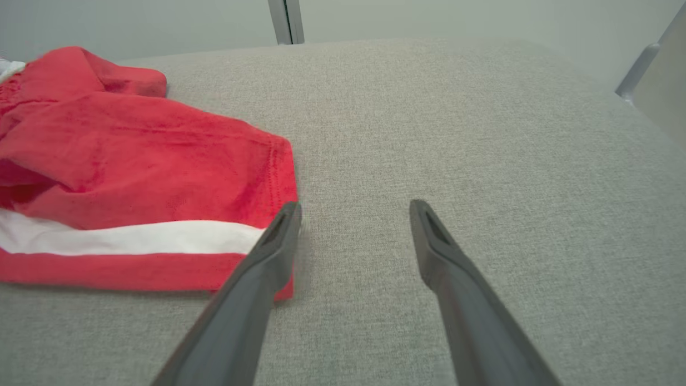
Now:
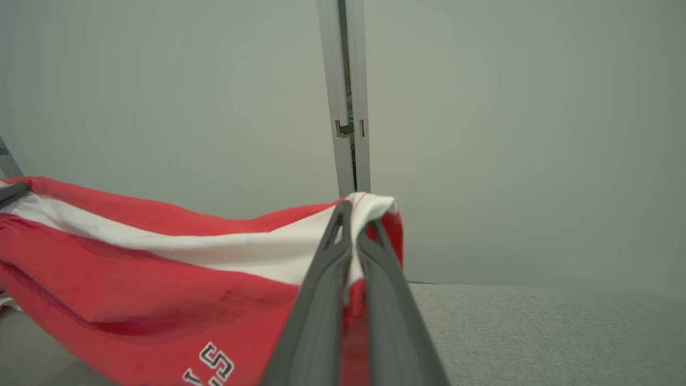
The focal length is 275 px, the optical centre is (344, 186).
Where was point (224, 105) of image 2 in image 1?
out of view
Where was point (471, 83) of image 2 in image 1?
out of view
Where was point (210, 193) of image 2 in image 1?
[144, 20]
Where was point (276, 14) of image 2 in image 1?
out of view
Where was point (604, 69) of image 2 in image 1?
out of view
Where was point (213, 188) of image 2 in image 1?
[146, 13]
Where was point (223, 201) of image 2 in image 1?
[160, 28]
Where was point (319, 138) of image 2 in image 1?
out of view
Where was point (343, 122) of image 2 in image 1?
out of view
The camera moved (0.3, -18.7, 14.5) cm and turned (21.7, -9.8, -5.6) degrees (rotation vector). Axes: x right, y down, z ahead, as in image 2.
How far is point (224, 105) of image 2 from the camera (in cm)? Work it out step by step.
Match in image 1: out of view, so can't triangulate
Estimated depth ≈ 59.4 cm
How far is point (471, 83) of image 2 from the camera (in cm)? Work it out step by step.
Match in image 1: out of view, so can't triangulate
Estimated depth ≈ 49.9 cm
